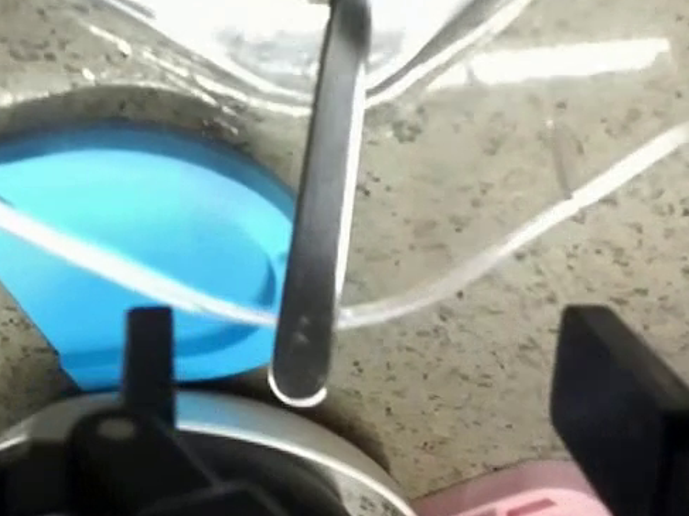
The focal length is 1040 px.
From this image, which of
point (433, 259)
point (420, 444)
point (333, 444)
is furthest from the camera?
point (420, 444)

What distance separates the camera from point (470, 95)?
254 millimetres

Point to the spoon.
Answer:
(337, 85)

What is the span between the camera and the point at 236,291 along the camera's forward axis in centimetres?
30.7

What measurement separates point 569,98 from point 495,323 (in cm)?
9.3

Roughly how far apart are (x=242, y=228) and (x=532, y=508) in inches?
6.97

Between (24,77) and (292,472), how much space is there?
6.50 inches

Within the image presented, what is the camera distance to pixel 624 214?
28.6 centimetres

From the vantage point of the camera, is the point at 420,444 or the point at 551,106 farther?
the point at 420,444

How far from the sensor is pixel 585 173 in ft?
0.899

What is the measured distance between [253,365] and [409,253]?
2.60 inches

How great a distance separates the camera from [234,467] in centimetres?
33.9

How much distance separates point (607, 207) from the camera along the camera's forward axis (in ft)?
0.931

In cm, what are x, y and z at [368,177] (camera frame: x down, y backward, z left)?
(-2.1, -27.5, -0.6)

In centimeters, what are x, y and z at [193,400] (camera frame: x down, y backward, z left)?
(4.6, -33.2, 4.9)

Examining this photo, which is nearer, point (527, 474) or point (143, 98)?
point (143, 98)

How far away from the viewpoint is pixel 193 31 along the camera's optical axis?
0.239 metres

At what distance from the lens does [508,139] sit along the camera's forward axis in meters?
0.265
